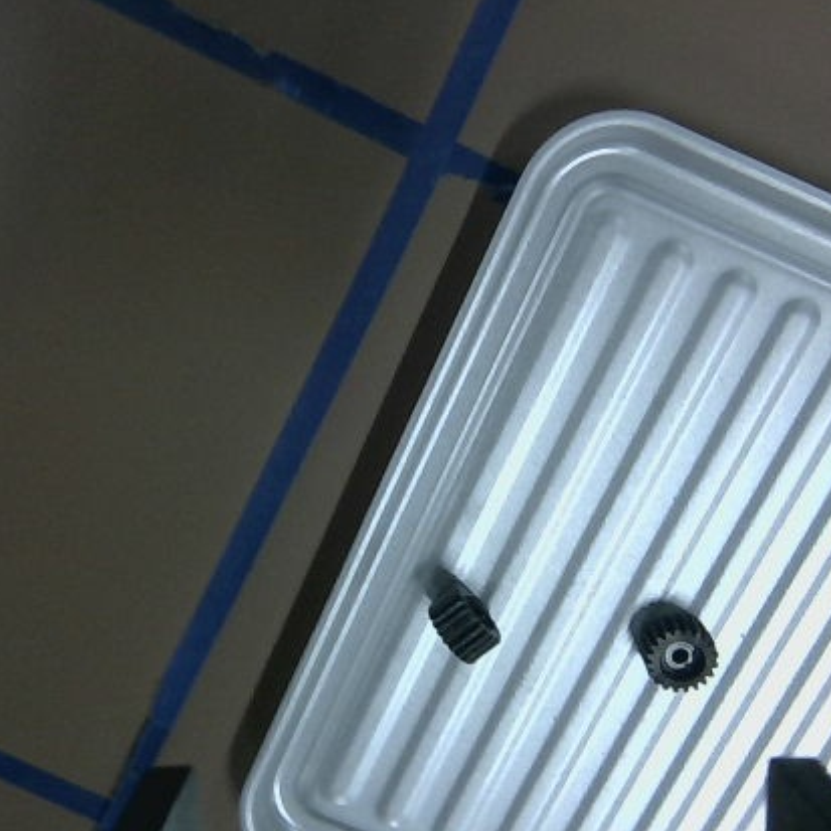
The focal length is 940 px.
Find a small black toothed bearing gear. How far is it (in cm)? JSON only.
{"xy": [677, 648], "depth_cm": 28.7}
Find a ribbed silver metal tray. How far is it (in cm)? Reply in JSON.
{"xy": [721, 395], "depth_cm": 27.4}
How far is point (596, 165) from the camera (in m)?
0.256
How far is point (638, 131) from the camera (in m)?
0.249
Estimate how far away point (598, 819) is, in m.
0.308
